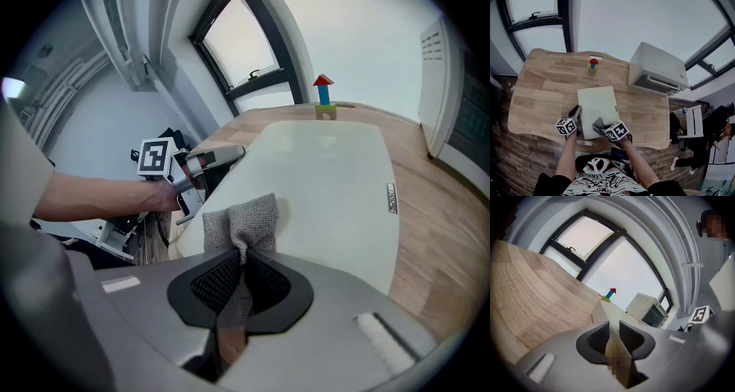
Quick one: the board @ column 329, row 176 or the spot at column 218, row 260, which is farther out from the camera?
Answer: the board @ column 329, row 176
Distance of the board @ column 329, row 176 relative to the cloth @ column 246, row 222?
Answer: roughly 10.3cm
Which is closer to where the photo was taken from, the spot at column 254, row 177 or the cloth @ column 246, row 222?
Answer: the cloth @ column 246, row 222
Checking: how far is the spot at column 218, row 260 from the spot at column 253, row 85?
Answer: roughly 126.6cm
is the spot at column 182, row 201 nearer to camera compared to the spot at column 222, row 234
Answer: no
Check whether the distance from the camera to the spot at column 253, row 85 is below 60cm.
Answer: no
